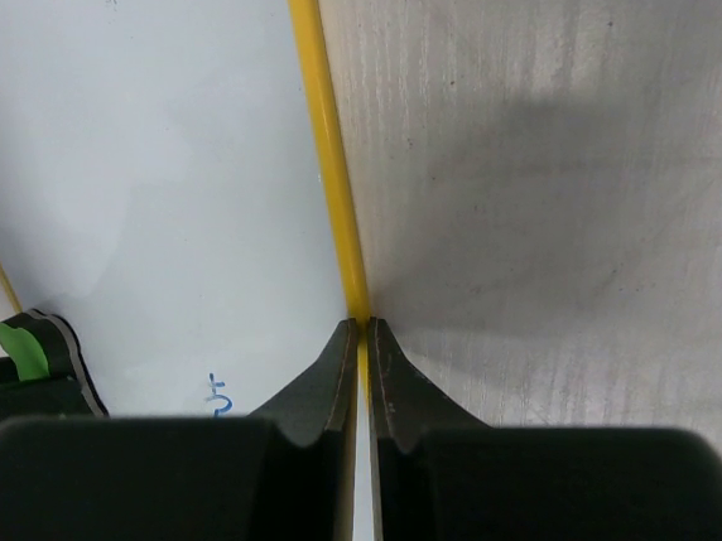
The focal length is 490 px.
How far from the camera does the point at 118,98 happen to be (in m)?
0.167

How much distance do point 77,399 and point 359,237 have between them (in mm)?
185

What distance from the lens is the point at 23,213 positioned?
0.739 ft

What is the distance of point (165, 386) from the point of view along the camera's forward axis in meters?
0.224

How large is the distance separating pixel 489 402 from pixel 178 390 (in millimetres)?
142

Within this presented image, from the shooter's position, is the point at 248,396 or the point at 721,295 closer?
the point at 721,295

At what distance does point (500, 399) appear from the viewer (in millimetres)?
142

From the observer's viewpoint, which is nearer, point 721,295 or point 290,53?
point 721,295

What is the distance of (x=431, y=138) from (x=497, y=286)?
0.042 m

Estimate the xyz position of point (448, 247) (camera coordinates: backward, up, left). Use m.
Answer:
(-0.130, 0.006, -0.023)

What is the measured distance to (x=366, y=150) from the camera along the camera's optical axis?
5.13 inches

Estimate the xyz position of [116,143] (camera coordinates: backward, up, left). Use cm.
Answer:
(-17.5, 4.5, 8.7)

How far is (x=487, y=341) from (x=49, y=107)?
7.05 inches

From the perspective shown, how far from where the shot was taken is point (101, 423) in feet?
0.110

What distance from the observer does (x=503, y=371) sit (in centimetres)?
13.8

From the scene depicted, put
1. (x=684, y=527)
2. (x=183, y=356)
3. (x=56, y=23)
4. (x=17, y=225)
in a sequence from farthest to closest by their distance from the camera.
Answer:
(x=17, y=225) → (x=183, y=356) → (x=56, y=23) → (x=684, y=527)

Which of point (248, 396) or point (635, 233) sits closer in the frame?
point (635, 233)

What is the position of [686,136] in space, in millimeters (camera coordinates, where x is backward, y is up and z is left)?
(-97, 27, -65)

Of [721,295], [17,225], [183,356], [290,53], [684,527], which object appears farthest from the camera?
[17,225]

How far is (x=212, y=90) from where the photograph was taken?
0.146m

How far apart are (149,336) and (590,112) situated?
190mm

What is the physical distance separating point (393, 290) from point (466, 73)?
62 millimetres

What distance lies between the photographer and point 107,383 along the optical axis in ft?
0.820
